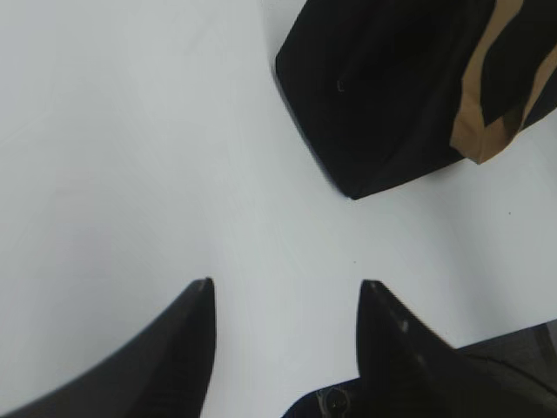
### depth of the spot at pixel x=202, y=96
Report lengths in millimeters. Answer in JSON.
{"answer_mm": 377}

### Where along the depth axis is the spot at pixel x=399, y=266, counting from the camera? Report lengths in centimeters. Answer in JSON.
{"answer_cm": 33.7}

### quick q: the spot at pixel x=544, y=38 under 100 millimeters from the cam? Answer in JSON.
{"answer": false}

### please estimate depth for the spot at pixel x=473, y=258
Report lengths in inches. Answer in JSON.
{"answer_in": 13.6}

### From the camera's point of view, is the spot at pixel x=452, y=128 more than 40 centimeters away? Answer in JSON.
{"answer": false}

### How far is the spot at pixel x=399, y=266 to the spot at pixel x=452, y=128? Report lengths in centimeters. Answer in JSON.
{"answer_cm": 11.8}

